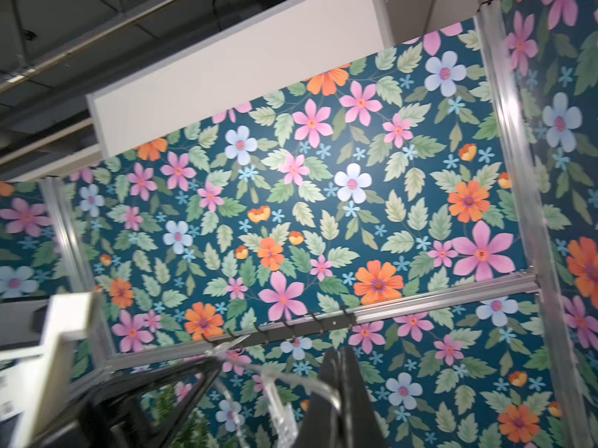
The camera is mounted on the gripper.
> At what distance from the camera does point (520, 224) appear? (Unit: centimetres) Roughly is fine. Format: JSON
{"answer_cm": 46}
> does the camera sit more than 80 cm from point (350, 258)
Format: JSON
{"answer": false}
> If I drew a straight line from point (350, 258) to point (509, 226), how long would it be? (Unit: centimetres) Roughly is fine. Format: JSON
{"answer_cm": 34}
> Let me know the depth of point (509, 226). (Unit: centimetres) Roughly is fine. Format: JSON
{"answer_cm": 47}
